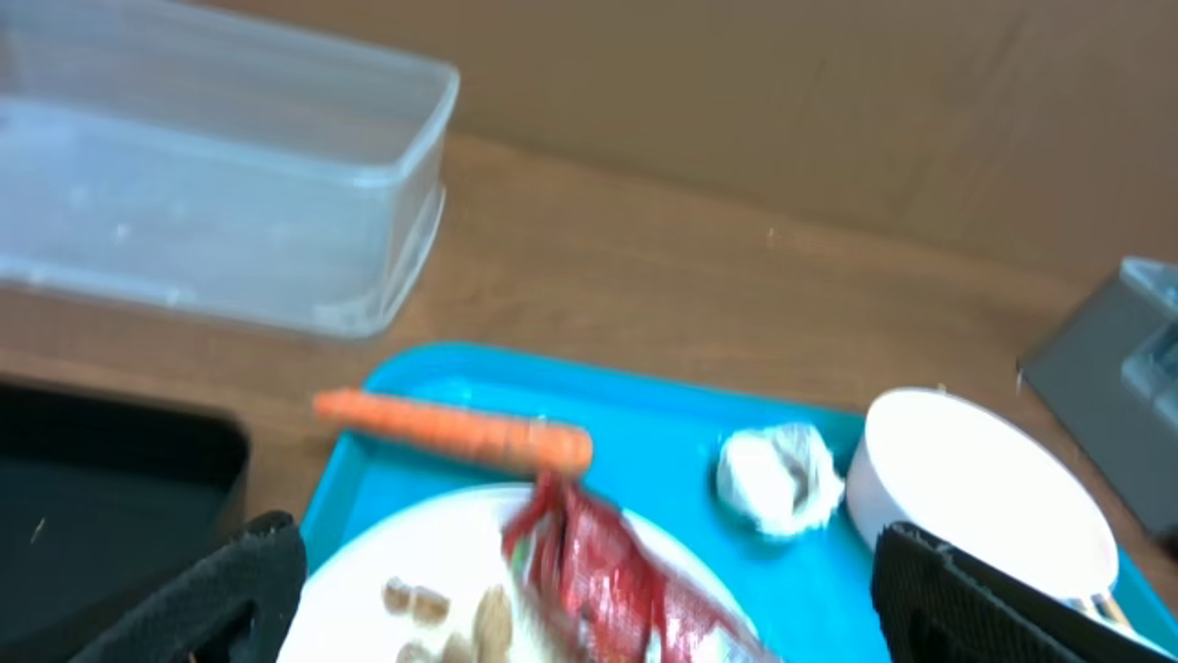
If the camera pans steadily, which direction, left or right, makes the white bowl @ (x=950, y=472) drop out of view soonest?
Answer: left
To put the white bowl @ (x=950, y=472) dead centre, is aiming the camera a bit more to the left the correct fix?
Answer: no
